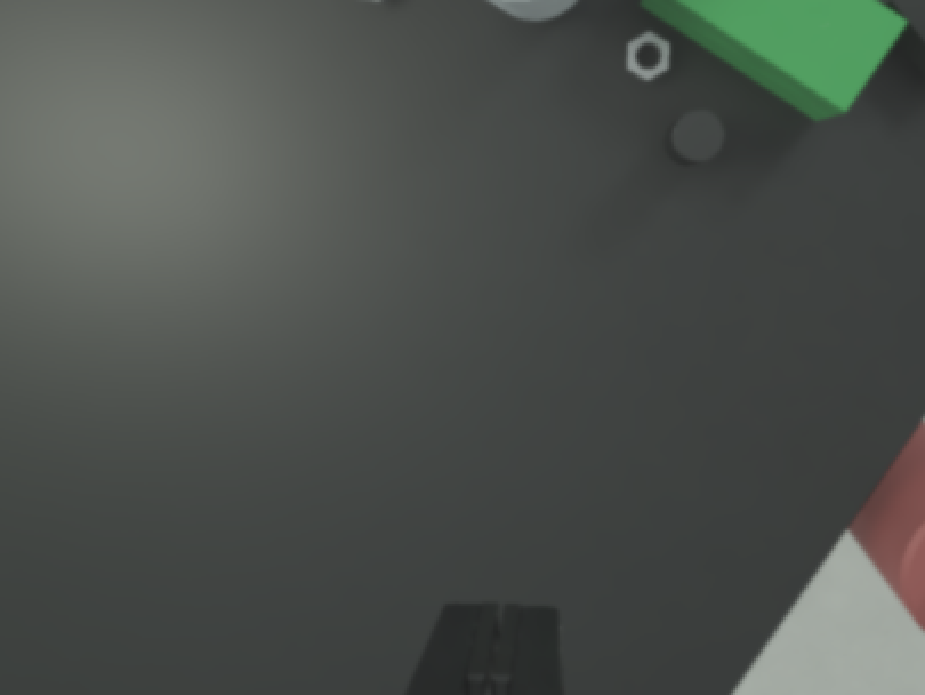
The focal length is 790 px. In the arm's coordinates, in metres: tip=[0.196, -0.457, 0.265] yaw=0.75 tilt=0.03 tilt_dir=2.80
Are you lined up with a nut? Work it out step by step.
Nut: pixel (658, 46)
Going straight down, the gripper lands at: (568, 301)
Error right in the image ~ 0.042 m
Error up in the image ~ 0.125 m
Image right, in the arm's axes = (cos(yaw), sin(yaw)) = (cos(0.75), sin(0.75)) = (0.732, 0.682)
Image up, in the arm's axes = (-sin(yaw), cos(yaw)) = (-0.682, 0.732)
Move = error right * image right + error up * image up = 0.042 * (0.732, 0.682) + 0.125 * (-0.682, 0.732) = (-0.055, 0.120) m
Target = tip + move = (0.196, -0.457) + (-0.055, 0.120) = (0.141, -0.337) m
Distance to move = sqrt((-0.055)**2 + 0.120**2) = 0.132 m
Lined up (within 0.02 m)? 0.132 >= 0.02, so no
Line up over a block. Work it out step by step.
Block: pixel (770, 8)
Going straight down, the gripper lands at: (568, 301)
Error right in the image ~ 0.085 m
Error up in the image ~ 0.135 m
Image right, in the arm's axes = (cos(yaw), sin(yaw)) = (cos(0.75), sin(0.75)) = (0.732, 0.682)
Image up, in the arm's axes = (-sin(yaw), cos(yaw)) = (-0.682, 0.732)
Move = error right * image right + error up * image up = 0.085 * (0.732, 0.682) + 0.135 * (-0.682, 0.732) = (-0.030, 0.157) m
Target = tip + move = (0.196, -0.457) + (-0.030, 0.157) = (0.166, -0.300) m
Distance to move = sqrt((-0.030)**2 + 0.157**2) = 0.160 m
Lined up before the move (within 0.02 m)? 0.160 >= 0.02, so no
